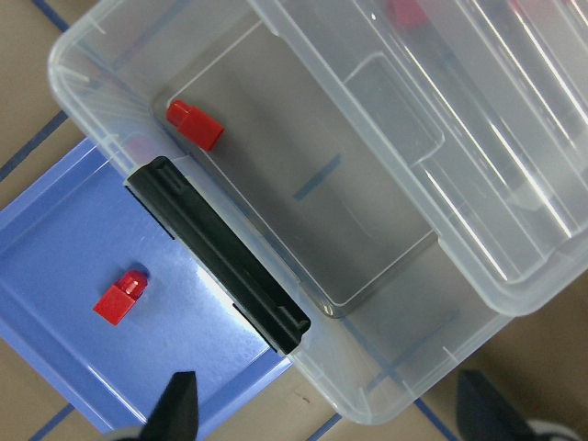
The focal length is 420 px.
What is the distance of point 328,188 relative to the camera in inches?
19.39

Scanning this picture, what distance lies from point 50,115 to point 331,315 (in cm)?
38.7

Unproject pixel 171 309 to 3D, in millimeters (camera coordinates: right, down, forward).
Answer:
(-148, 104, 497)

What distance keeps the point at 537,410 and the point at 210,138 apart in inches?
21.21

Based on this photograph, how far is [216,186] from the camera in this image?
0.480 metres

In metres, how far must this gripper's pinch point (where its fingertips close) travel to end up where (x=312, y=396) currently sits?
0.400

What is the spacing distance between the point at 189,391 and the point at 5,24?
1.600 ft

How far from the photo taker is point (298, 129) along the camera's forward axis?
18.92 inches

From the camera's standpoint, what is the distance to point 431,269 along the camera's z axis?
0.517 meters

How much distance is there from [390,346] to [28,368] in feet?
1.406

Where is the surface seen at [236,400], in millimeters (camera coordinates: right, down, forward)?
(-71, 209, 492)

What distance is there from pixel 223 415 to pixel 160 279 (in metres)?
0.174

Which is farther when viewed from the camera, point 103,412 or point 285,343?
point 103,412

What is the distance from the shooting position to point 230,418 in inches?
20.57

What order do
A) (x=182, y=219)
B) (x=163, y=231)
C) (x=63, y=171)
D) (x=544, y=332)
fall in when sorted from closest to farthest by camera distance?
(x=182, y=219) → (x=63, y=171) → (x=163, y=231) → (x=544, y=332)

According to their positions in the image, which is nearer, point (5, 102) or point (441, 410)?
point (5, 102)

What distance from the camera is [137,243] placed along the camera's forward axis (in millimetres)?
484

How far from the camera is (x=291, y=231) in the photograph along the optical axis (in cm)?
49.5

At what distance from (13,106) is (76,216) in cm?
13.4

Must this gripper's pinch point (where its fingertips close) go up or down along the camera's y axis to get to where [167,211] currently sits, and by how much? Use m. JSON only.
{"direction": "up", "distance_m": 0.065}

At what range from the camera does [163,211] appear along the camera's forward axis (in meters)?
0.312

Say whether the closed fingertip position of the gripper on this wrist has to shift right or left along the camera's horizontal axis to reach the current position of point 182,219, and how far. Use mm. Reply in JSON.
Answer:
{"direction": "left", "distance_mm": 97}

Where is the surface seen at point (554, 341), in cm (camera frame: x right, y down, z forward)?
(33.1, 15.6, 54.5)

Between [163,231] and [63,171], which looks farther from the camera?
[163,231]

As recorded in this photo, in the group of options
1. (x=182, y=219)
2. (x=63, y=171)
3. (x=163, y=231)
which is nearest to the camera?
(x=182, y=219)

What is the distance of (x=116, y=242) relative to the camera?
0.481m

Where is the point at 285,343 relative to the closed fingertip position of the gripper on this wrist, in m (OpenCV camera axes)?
(-0.022, 0.037, 0.170)
